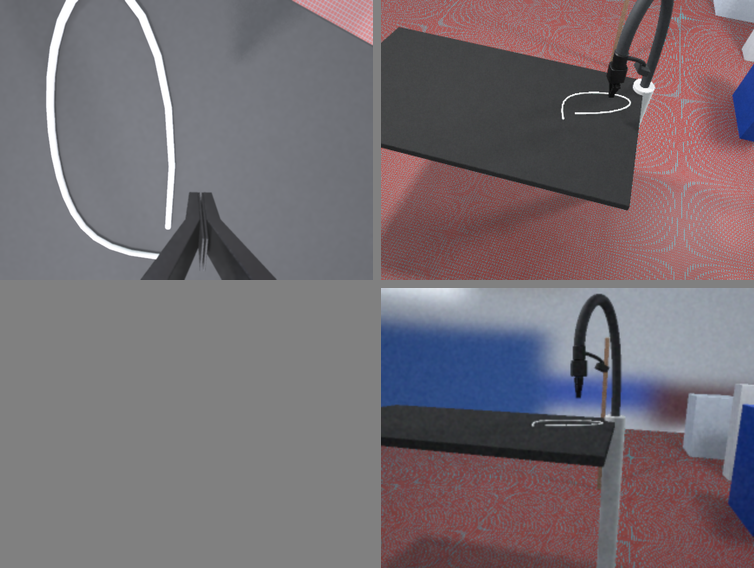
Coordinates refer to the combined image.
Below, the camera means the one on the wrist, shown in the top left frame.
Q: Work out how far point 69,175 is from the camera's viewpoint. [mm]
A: Roughly 247 mm
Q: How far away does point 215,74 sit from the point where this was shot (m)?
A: Roughly 0.206 m
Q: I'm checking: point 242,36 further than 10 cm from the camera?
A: Yes
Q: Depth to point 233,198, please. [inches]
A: Roughly 10.2 in
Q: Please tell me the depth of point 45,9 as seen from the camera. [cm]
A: Roughly 18.6 cm
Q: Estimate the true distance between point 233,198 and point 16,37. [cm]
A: Roughly 25.4 cm
